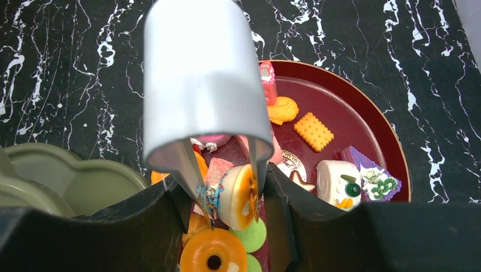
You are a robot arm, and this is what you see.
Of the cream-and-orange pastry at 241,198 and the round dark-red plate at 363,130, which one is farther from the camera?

the round dark-red plate

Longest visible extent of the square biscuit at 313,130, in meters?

0.05 meters

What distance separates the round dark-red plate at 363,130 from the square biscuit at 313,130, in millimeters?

69 millimeters

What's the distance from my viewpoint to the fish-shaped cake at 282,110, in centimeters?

31 centimeters

